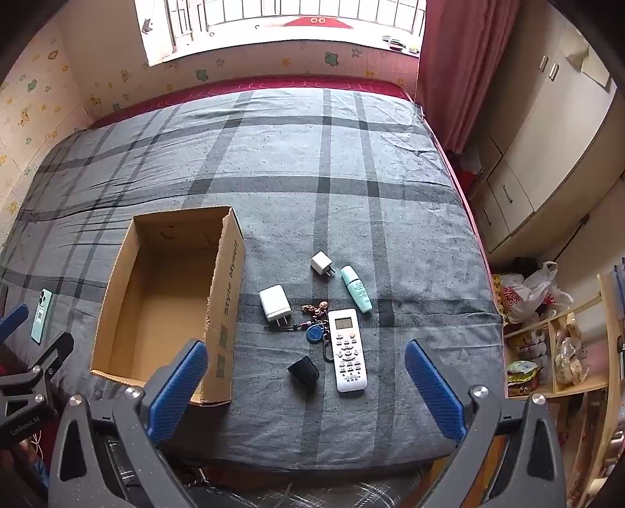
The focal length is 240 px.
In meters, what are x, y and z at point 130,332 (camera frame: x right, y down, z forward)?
(-0.338, 0.117, 0.355)

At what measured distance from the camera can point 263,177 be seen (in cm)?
54.6

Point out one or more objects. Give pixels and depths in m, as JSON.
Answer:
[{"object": "large white charger", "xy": [274, 303], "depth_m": 0.390}, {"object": "small white charger", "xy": [320, 263], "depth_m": 0.424}, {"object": "white remote", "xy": [349, 349], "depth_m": 0.362}, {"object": "cardboard box", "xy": [229, 289], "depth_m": 0.356}, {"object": "mint tube", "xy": [356, 288], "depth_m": 0.402}, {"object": "bed", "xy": [351, 156], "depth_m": 0.582}]

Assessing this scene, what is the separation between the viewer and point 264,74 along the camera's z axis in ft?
3.073

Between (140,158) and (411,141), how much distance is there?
0.896 meters

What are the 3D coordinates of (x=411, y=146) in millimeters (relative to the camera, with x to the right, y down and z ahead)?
(310, -374, 602)

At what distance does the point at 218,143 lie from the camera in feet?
2.007

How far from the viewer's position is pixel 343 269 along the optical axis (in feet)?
1.395

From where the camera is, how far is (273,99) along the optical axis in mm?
700

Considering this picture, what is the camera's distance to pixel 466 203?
574mm

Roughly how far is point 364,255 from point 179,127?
78.6 cm

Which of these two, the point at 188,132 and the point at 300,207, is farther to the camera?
the point at 188,132

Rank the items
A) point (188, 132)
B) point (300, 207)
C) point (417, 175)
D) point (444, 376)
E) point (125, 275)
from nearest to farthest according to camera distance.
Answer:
point (444, 376)
point (125, 275)
point (300, 207)
point (417, 175)
point (188, 132)

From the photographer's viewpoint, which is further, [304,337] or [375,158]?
[375,158]

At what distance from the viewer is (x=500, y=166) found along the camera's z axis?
84.2 centimetres

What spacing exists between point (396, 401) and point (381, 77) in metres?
1.388

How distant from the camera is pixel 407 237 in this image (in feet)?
1.536

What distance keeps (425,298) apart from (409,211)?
208mm
